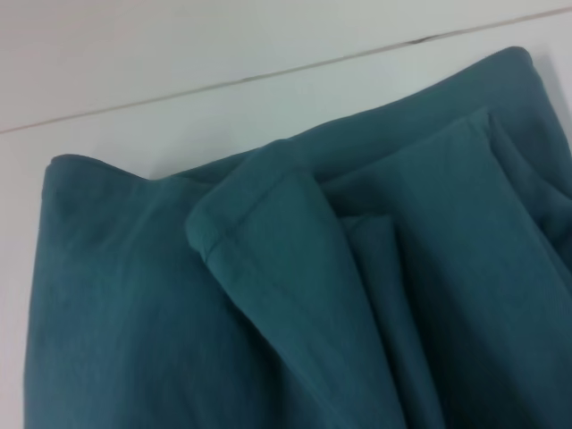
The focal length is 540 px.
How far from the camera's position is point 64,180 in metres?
0.266

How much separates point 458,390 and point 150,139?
24.4 cm

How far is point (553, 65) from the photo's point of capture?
0.251 m

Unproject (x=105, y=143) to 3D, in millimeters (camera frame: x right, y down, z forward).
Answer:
(-128, -50, 372)

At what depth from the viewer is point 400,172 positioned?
236 millimetres

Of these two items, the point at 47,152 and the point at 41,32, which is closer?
the point at 47,152

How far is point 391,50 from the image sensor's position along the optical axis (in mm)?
297

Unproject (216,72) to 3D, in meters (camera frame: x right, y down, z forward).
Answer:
(-0.049, -0.093, 0.352)

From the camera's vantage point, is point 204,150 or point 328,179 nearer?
point 328,179

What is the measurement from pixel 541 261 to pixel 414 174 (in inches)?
2.45

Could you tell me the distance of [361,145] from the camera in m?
0.272

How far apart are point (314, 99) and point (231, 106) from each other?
5.7 centimetres

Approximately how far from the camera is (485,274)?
200mm

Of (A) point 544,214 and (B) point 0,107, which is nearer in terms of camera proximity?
(A) point 544,214

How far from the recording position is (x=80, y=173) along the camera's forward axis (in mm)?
270

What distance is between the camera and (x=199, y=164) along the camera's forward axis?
325 mm

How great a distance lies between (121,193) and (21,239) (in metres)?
0.145
